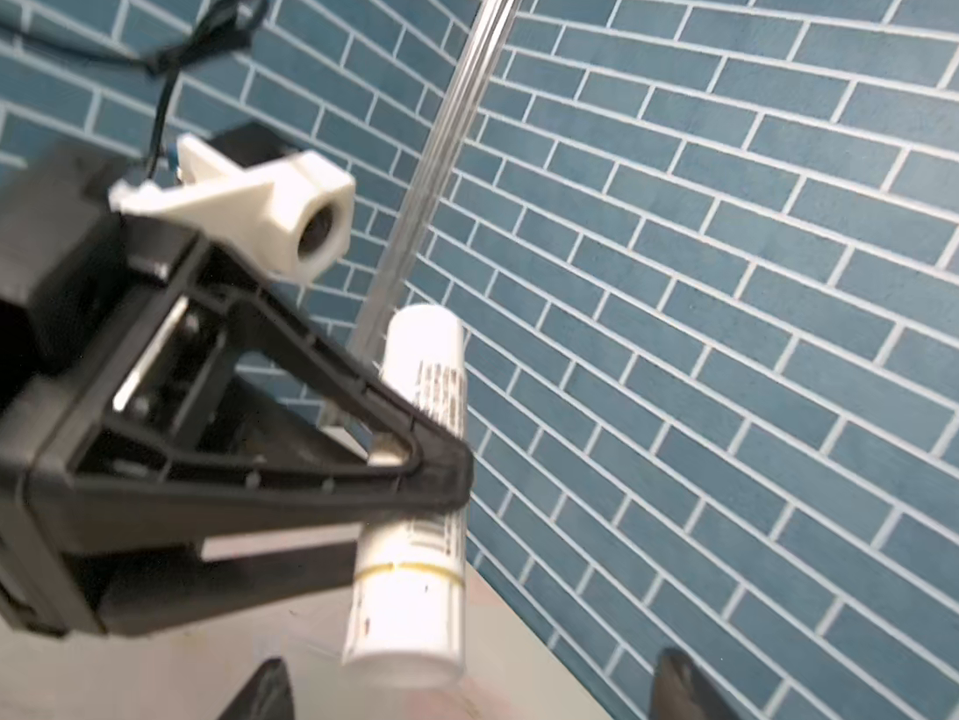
> Give me the side offset to the white glue stick @ (x=405, y=645), measured from the fingertips. In cm, please. Roughly is fine. Tell me briefly.
Estimate: 1cm to the left.
> If the end effector travels 3cm straight along where it's pointed, does it stop short of the white glue stick @ (x=405, y=645)? Yes or no?
no
